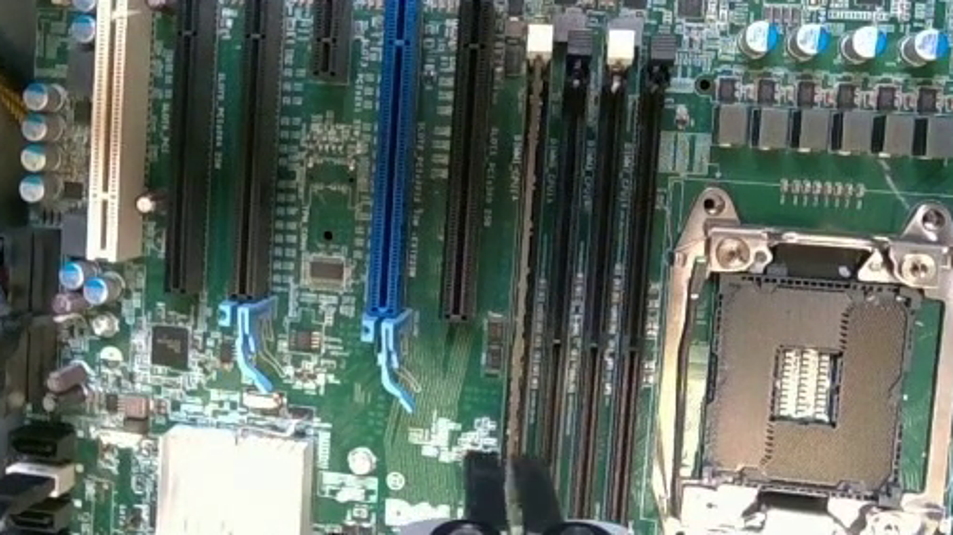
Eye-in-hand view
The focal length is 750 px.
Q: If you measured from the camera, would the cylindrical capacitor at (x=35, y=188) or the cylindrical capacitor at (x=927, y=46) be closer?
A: the cylindrical capacitor at (x=927, y=46)
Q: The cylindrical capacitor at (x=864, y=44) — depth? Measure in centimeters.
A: approximately 19.0 cm
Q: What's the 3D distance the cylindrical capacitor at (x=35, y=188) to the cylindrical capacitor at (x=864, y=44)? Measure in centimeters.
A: approximately 23.4 cm
